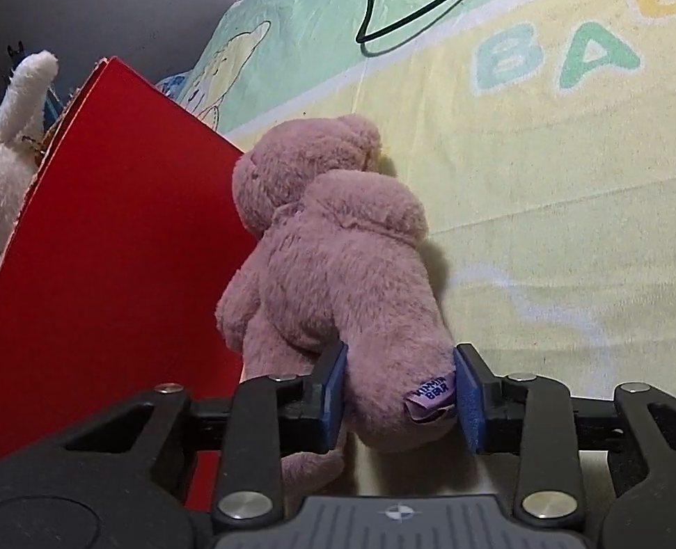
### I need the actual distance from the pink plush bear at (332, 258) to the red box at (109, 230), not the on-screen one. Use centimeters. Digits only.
12.0

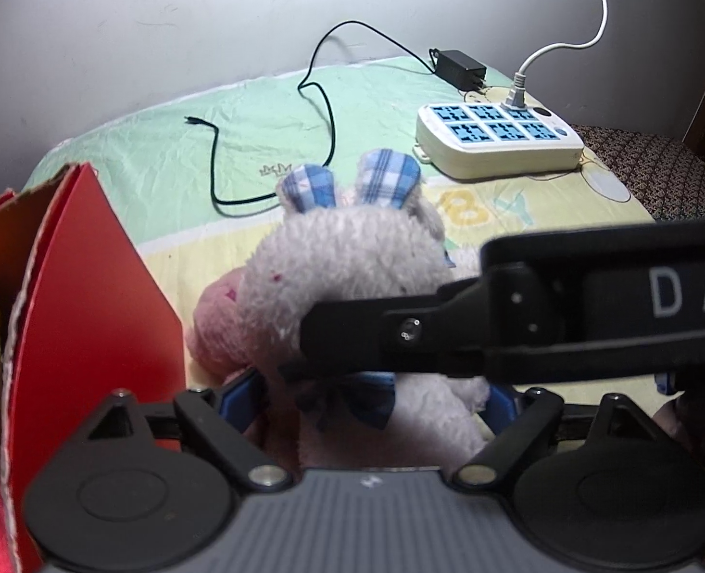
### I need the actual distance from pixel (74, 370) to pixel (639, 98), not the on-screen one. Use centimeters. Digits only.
111.0

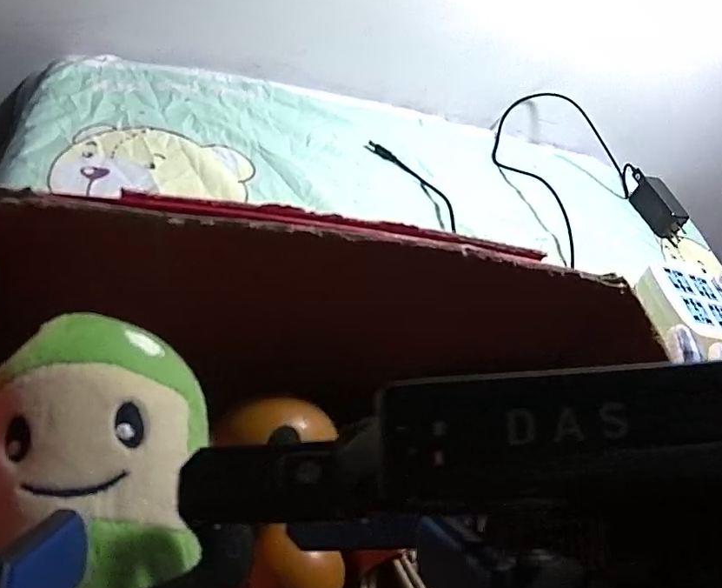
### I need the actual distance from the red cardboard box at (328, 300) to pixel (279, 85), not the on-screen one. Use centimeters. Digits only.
42.4

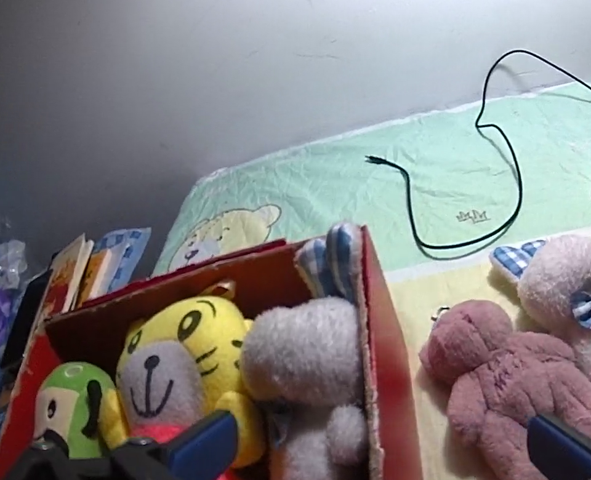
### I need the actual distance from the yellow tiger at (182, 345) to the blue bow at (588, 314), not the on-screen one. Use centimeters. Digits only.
26.3

